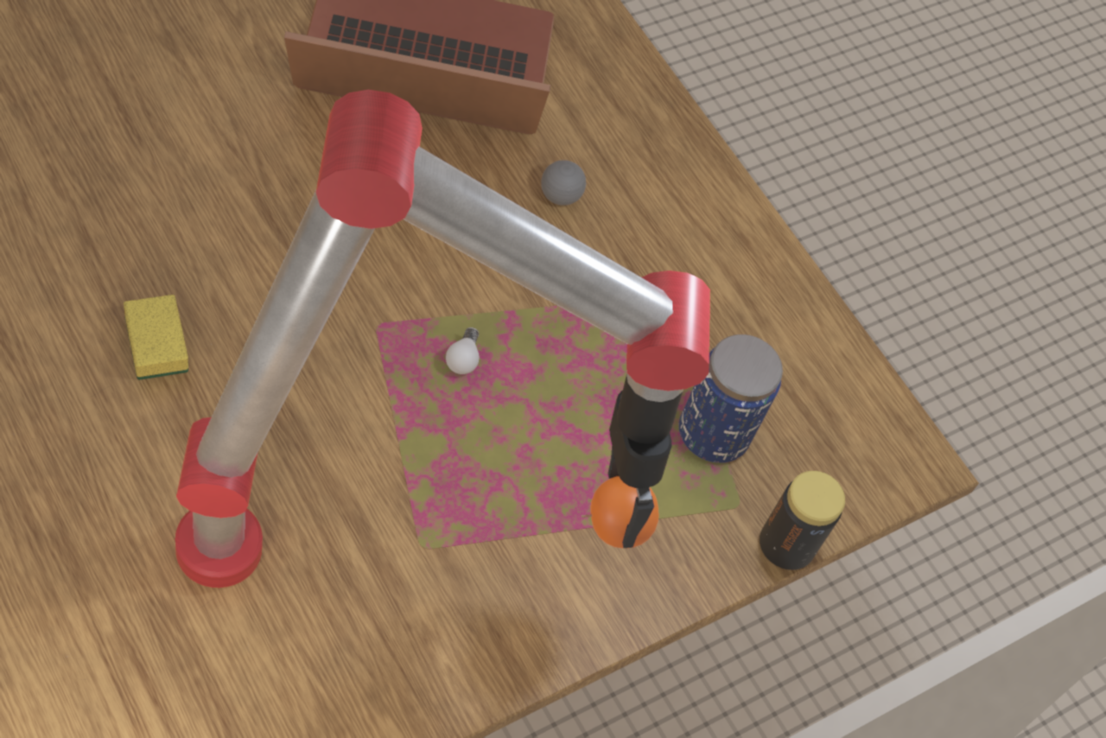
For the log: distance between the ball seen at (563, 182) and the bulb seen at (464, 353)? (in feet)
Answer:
Approximately 0.9 feet.
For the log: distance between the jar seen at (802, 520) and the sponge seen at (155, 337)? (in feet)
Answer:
Approximately 2.5 feet.
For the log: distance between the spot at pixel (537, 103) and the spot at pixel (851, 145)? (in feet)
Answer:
Approximately 5.0 feet.
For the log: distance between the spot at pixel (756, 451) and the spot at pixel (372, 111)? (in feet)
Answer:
Approximately 3.0 feet.
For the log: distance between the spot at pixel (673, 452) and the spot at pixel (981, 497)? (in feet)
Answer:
Approximately 4.1 feet.
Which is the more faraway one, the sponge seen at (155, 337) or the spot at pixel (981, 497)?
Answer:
The spot at pixel (981, 497).
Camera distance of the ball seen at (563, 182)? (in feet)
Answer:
Approximately 6.9 feet.
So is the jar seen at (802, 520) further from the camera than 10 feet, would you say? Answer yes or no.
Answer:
No.
